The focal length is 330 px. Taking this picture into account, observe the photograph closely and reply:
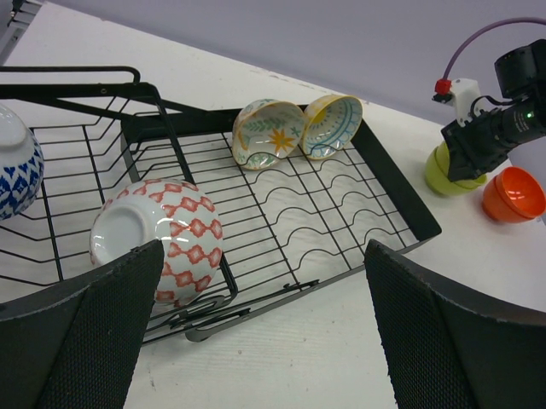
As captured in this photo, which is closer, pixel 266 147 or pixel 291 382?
pixel 291 382

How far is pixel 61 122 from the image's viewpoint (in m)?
0.447

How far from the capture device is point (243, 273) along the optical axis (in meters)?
0.418

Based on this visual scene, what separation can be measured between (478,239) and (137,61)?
0.717 m

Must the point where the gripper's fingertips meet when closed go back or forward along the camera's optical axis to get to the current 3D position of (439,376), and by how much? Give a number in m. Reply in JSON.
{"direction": "back", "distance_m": 0.072}

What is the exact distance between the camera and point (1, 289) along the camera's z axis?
32.8 centimetres

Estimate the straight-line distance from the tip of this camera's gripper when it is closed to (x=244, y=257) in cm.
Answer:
28.7

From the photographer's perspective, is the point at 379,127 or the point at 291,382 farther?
the point at 379,127

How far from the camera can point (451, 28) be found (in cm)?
65.0

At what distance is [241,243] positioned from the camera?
44.0 centimetres

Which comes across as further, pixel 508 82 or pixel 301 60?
pixel 301 60

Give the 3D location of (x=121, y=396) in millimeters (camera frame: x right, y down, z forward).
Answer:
(-54, 65, 113)

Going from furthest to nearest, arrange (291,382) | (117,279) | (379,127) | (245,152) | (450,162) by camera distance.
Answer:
(379,127) > (450,162) > (245,152) > (291,382) > (117,279)

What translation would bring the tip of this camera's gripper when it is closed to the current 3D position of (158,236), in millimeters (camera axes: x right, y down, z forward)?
(-79, -3, 93)

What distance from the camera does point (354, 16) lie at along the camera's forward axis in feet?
2.037

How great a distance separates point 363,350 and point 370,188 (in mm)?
271

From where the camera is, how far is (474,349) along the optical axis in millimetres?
61

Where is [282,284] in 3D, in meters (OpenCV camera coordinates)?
(0.006, 0.100, 0.434)

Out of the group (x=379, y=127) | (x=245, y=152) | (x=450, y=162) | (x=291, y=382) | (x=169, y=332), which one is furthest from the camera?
(x=379, y=127)

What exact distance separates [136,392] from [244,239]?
0.677 feet

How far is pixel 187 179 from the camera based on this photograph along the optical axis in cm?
33.2

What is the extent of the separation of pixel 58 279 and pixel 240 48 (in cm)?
52.5

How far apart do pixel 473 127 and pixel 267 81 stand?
38.4 centimetres

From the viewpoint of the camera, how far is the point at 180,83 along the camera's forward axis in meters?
0.576

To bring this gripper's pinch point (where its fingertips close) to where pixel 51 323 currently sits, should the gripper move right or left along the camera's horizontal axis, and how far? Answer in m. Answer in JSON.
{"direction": "left", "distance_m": 0.048}

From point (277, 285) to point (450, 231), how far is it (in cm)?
39.2

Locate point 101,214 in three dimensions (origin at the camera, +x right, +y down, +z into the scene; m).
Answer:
(-0.132, 0.005, 0.247)
